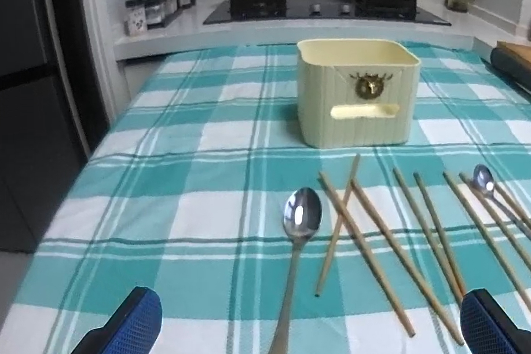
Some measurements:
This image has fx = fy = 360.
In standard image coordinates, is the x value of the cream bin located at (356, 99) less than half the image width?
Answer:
no
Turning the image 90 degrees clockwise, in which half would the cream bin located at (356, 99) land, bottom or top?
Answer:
bottom
